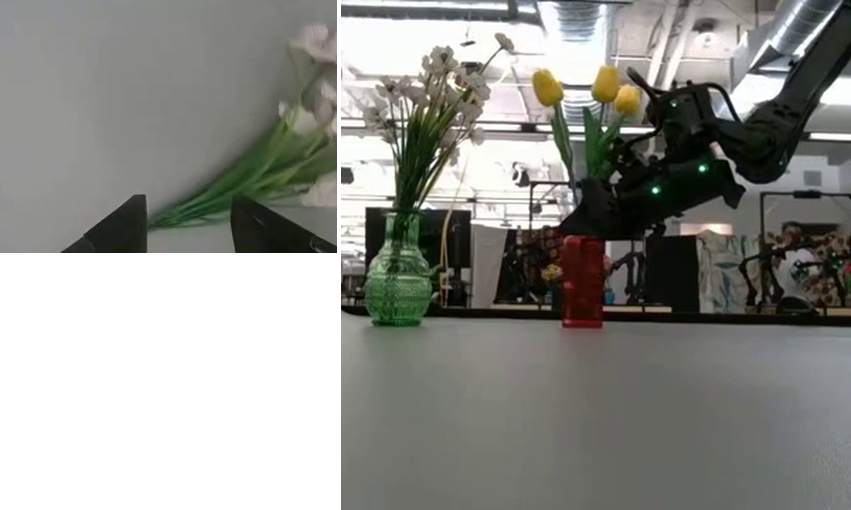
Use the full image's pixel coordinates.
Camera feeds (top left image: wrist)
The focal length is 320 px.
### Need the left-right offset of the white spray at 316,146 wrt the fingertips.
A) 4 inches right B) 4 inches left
A

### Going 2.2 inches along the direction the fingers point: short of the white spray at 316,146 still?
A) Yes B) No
A

